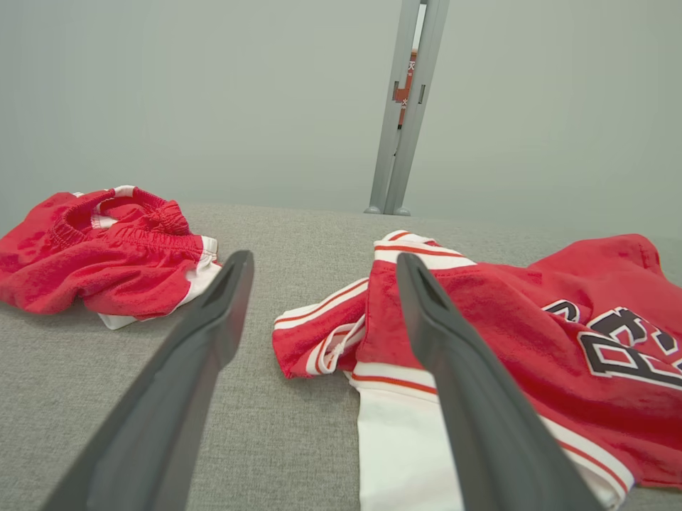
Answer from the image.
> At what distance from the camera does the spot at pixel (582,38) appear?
63.4 cm.
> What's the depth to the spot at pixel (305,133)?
67.9 cm.
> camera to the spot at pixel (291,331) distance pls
22.5 cm.
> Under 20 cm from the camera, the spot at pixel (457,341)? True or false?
True.
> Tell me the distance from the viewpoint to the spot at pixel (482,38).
62.2 cm.
